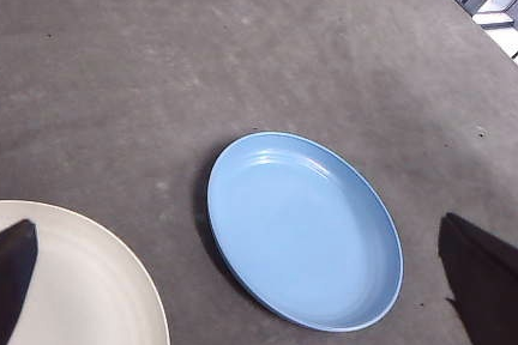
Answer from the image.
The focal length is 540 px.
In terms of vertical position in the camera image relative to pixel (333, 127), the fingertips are further down.
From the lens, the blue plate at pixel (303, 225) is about 516 mm away.
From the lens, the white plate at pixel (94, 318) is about 383 mm away.
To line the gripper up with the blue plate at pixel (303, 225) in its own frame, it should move 59 mm to the right and 221 mm down.
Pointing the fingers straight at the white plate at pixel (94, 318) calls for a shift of 103 mm to the left and 206 mm down.
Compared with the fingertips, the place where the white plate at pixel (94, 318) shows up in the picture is lower.
